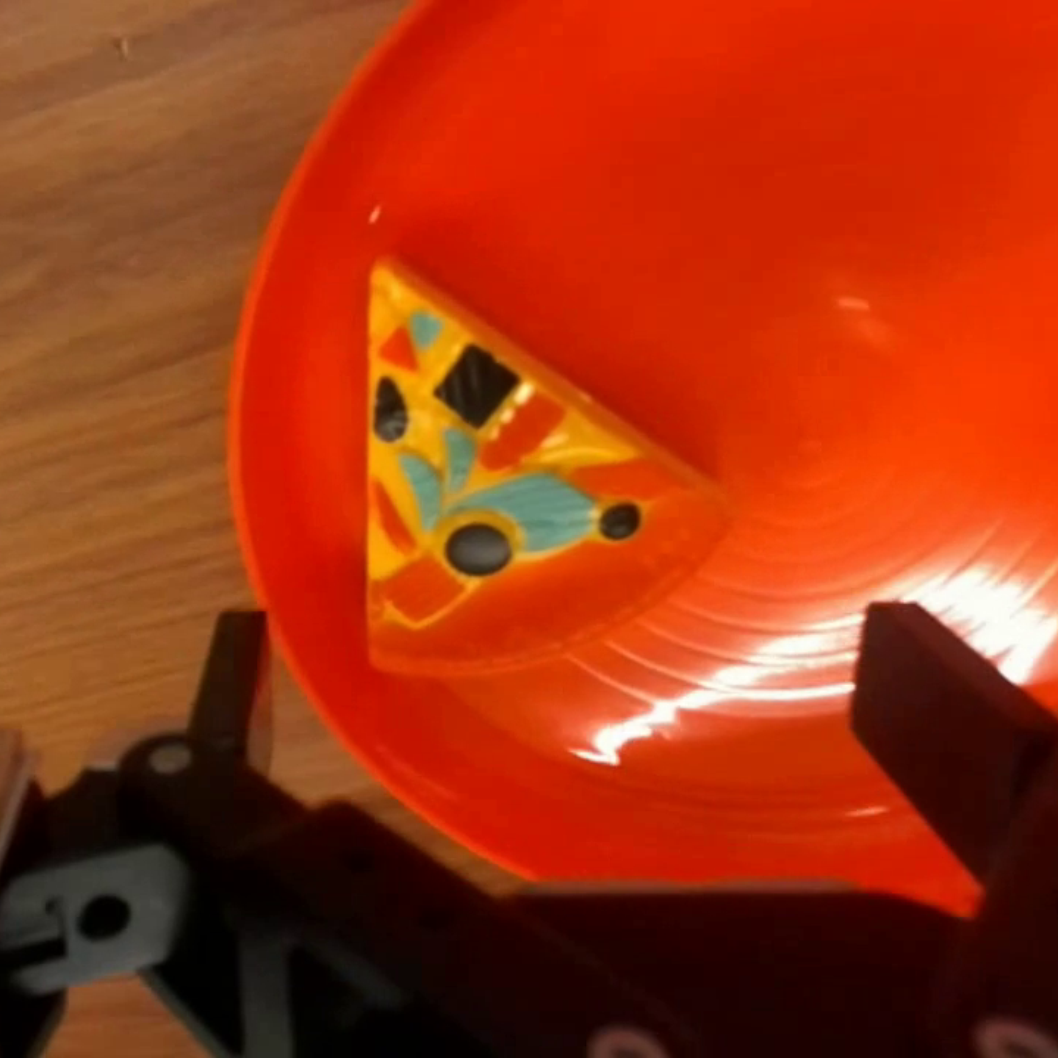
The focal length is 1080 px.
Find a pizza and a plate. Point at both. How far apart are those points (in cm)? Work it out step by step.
Pizza: at (485, 485), depth ≈ 18.5 cm
Plate: at (904, 296), depth ≈ 17.7 cm
Offset in the image plane ≈ 7.4 cm
Depth offset = 18.5 − 17.7 = 0.8 cm
Total distance = √(offset in the image plane² + depth offset²) = √(7.4² + 0.8²) = 7.4 cm
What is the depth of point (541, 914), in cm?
9.1
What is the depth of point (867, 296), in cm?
17.7
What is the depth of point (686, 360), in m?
0.18
